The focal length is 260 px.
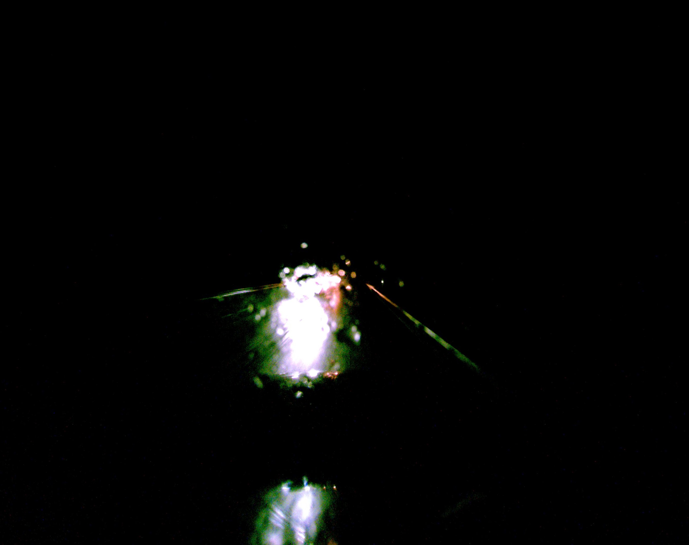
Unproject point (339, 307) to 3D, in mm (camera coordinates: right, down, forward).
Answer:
(-439, 1620, 11671)

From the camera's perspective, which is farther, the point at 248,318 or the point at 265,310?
the point at 265,310

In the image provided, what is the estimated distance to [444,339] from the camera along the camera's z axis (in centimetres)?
552

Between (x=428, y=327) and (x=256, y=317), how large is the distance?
5.90 metres

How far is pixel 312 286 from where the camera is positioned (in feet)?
63.1

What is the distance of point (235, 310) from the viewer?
35.6 ft

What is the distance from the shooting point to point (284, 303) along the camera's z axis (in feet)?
42.7

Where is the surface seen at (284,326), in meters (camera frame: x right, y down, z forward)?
(-1.87, 1.58, 7.47)

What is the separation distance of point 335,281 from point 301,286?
2545 centimetres

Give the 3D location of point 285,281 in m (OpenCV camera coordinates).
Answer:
(-5.98, 1.01, 23.99)

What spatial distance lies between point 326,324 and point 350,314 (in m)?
2.11

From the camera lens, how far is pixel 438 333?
6.08m

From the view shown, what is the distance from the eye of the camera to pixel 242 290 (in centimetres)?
1452

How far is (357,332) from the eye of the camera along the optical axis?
6745 millimetres

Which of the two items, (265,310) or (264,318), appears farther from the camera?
(265,310)

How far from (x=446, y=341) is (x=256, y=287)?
1357 cm

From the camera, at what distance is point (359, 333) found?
6660 mm

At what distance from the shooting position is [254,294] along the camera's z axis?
16241mm

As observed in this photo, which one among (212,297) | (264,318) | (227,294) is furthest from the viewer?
(227,294)

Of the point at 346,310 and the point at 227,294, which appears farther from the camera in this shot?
the point at 227,294

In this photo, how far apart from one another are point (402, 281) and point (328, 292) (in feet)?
25.7

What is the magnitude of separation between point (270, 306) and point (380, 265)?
3566 centimetres

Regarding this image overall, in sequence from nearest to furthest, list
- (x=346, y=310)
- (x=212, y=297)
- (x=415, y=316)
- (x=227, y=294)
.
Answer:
1. (x=415, y=316)
2. (x=346, y=310)
3. (x=212, y=297)
4. (x=227, y=294)
